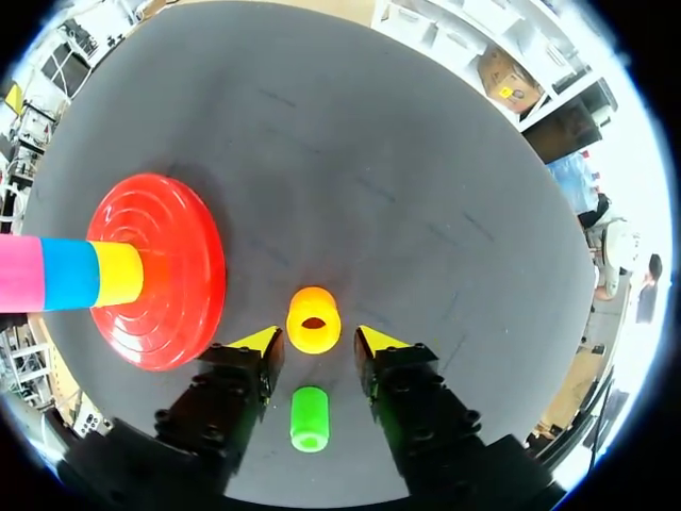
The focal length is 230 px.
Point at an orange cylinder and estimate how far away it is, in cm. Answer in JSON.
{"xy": [313, 322], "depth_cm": 11.5}
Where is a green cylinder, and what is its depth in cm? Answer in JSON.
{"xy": [311, 423], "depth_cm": 11.3}
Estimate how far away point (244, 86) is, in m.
0.169
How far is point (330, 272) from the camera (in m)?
0.165
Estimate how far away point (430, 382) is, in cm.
6.6
